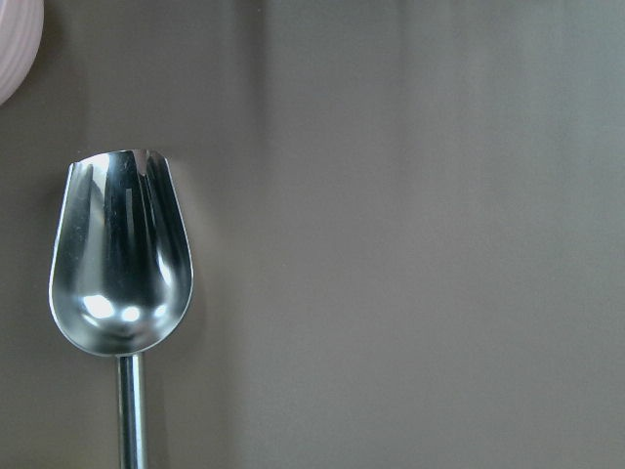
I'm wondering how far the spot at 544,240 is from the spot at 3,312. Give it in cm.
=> roughly 42.2 cm
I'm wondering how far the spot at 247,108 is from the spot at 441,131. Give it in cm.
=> roughly 15.0 cm
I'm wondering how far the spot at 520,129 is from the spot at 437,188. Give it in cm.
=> roughly 7.8 cm
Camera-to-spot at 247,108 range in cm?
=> Depth: 34.5 cm.
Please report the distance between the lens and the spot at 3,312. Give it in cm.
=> Approximately 34.5 cm.
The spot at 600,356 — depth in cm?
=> It's roughly 35.7 cm from the lens.
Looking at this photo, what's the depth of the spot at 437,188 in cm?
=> Roughly 35.0 cm from the viewpoint.
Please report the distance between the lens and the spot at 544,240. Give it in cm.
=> Estimated at 35.3 cm.
